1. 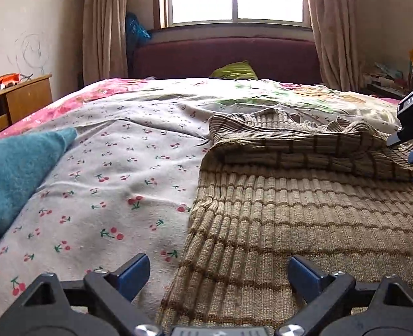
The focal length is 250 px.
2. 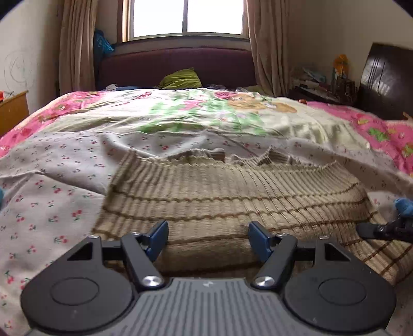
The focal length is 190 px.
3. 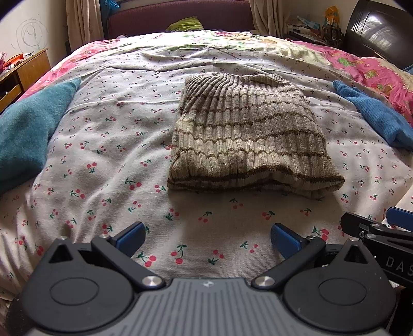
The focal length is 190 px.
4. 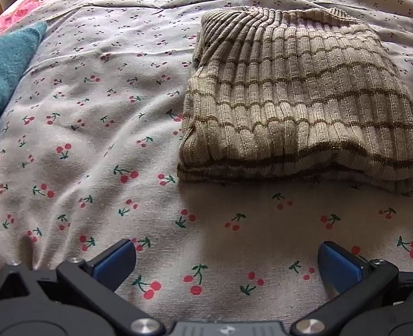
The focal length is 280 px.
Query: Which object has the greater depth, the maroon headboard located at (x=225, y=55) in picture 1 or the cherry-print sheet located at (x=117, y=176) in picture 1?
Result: the maroon headboard
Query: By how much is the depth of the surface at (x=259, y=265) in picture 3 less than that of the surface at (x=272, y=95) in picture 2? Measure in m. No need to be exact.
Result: 1.4 metres
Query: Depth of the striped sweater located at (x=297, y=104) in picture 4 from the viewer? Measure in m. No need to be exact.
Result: 0.2 metres
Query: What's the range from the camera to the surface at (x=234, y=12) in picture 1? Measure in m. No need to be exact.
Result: 2.0 metres
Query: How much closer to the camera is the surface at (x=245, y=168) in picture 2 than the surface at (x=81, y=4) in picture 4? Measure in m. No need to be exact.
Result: 0.2 metres
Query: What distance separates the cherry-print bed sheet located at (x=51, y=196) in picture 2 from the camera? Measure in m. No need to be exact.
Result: 0.2 metres
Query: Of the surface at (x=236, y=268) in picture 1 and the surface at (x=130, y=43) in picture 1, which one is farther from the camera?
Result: the surface at (x=130, y=43) in picture 1
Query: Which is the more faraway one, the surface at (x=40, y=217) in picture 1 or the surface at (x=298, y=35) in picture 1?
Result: the surface at (x=298, y=35) in picture 1
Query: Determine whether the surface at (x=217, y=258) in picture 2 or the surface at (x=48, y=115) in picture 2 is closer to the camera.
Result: the surface at (x=217, y=258) in picture 2
